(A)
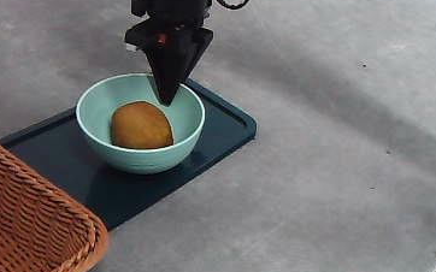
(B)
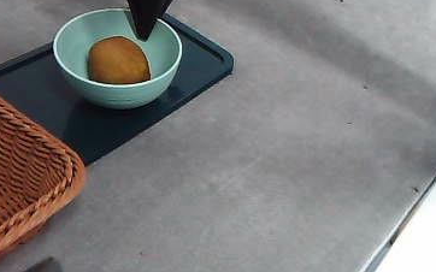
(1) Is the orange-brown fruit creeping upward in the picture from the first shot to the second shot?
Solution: yes
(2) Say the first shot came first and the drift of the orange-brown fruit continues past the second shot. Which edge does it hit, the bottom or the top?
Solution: the top
